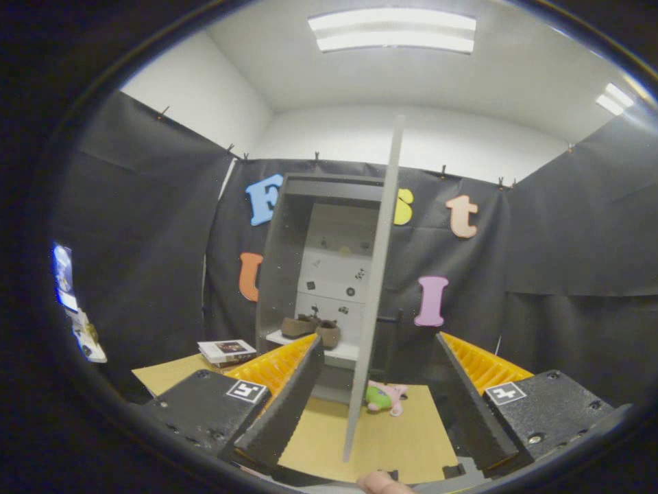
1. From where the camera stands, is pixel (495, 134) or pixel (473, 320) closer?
Pixel (473, 320)
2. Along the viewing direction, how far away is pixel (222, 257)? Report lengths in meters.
Approx. 1.28 meters
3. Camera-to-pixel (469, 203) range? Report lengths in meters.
Approx. 1.01 meters
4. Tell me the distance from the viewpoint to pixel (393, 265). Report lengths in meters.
Approx. 1.06 meters
